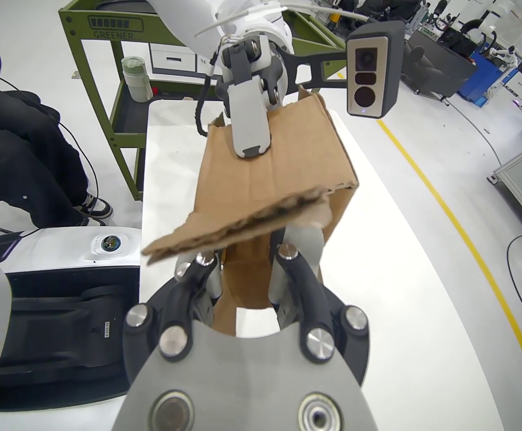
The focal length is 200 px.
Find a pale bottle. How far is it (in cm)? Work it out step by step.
Position in the image: (134, 80)
Endpoints: (126, 82), (148, 76)
Apparent size = √((148 - 126)² + (82 - 76)²) = 23 px
Actual size ≈ 8.0 cm
Depth = focal length · actual size / apparent size = 200 · 8.0 / 23 = 69.6 cm
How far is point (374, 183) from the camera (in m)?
0.51
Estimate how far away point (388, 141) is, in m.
2.01
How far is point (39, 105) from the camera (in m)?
0.56
